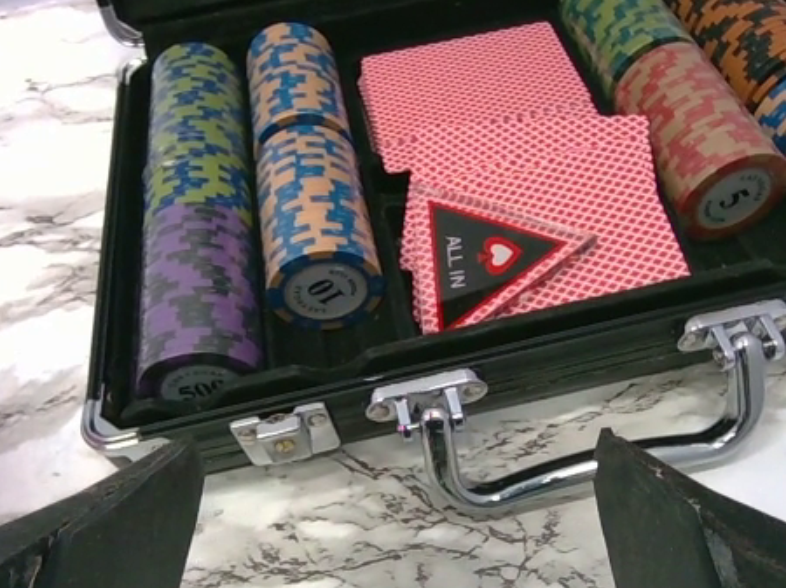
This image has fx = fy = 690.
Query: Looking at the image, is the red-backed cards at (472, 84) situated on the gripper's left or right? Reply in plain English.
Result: Right, as far as I can tell.
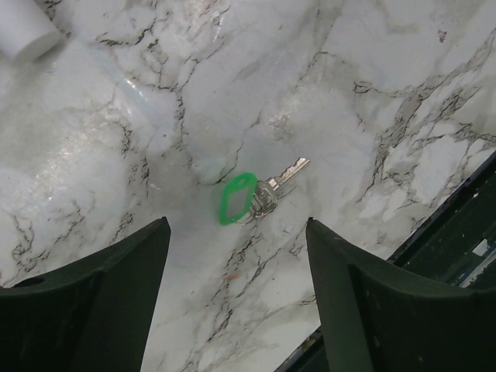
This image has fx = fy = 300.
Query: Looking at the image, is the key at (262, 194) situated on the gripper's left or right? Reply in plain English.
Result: Right, as far as I can tell.
